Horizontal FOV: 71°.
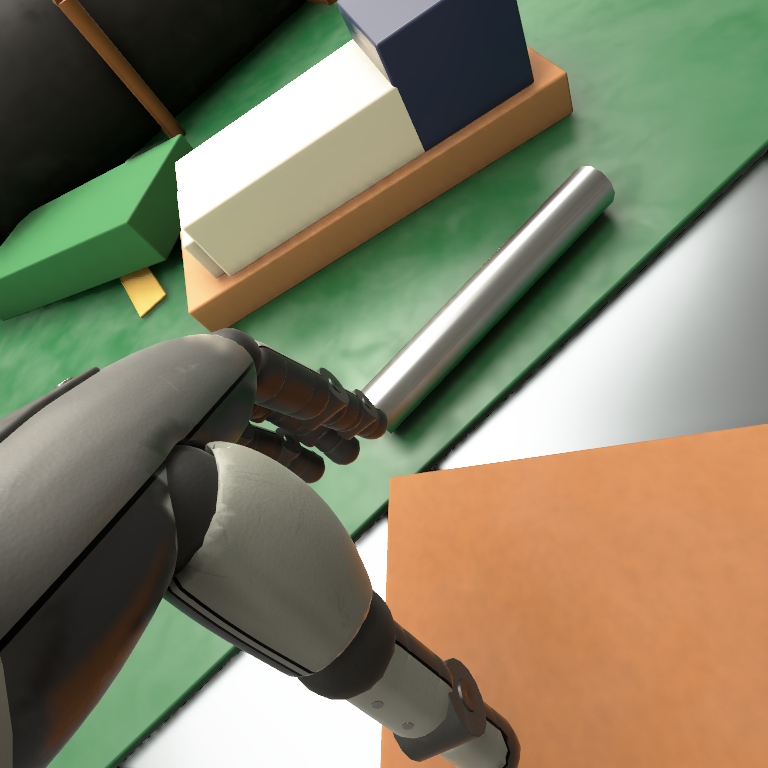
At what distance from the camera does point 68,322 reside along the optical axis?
52.0cm

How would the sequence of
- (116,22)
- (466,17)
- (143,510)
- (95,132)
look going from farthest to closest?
(95,132) → (116,22) → (466,17) → (143,510)

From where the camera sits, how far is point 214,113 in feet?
2.06

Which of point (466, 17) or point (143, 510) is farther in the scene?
point (466, 17)

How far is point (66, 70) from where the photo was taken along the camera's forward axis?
1.830 feet

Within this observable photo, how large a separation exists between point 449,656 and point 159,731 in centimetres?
16.9

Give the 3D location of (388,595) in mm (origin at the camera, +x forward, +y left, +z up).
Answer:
(228, -2, -90)

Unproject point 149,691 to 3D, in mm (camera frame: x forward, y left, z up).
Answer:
(276, 121, -159)

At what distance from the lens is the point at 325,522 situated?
0.273 feet

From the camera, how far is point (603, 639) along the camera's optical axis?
0.614 feet

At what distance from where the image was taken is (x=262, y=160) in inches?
13.53

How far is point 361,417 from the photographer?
166mm

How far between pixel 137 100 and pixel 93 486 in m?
0.69

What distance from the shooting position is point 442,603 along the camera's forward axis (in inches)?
8.53

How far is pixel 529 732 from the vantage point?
0.599ft

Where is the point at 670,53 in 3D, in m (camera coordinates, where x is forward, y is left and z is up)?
(0.349, -0.188, 0.217)

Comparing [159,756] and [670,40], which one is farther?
[670,40]

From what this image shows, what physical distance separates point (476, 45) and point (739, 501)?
0.930 feet

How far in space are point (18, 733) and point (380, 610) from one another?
56 mm

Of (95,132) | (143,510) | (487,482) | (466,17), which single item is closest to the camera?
(143,510)

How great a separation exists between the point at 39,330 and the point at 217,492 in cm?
56.9

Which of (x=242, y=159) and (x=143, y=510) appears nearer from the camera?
(x=143, y=510)

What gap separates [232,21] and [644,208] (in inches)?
22.13
